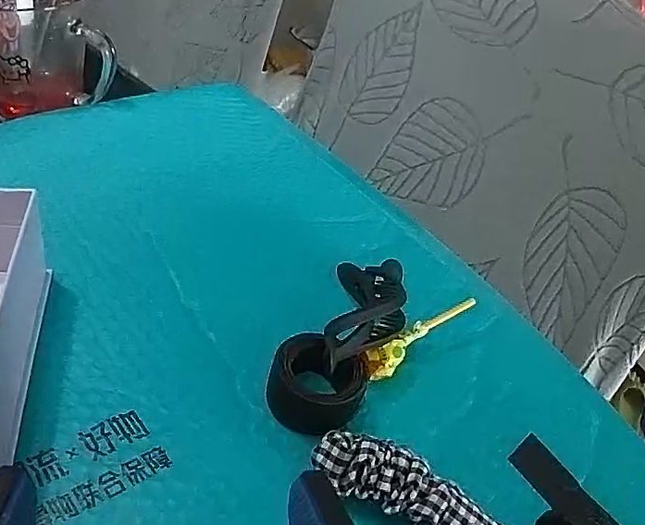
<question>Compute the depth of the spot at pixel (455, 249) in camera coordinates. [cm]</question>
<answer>49.9</answer>
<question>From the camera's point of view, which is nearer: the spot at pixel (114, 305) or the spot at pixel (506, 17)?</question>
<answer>spot at pixel (114, 305)</answer>
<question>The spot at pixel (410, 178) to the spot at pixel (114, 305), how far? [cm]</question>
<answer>32.1</answer>
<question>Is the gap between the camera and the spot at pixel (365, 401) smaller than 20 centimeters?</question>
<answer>no</answer>
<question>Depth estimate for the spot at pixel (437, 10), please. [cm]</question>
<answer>49.2</answer>
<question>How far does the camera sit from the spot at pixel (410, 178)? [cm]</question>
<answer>51.7</answer>
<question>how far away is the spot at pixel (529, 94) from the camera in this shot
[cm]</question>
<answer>46.7</answer>
